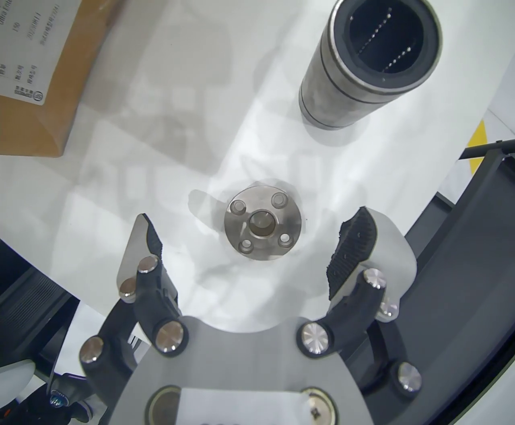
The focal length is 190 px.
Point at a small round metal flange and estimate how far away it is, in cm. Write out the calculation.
Position in the image: (261, 228)
Opposite edges: (224, 222), (301, 222)
Apparent size = 301 - 224 = 77 px
Actual size: about 5.7 cm
Depth = focal length * actual size / apparent size = 190 * 5.7 / 77 = 14.1 cm
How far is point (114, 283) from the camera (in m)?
0.18
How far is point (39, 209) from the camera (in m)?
0.17
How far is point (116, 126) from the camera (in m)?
0.16
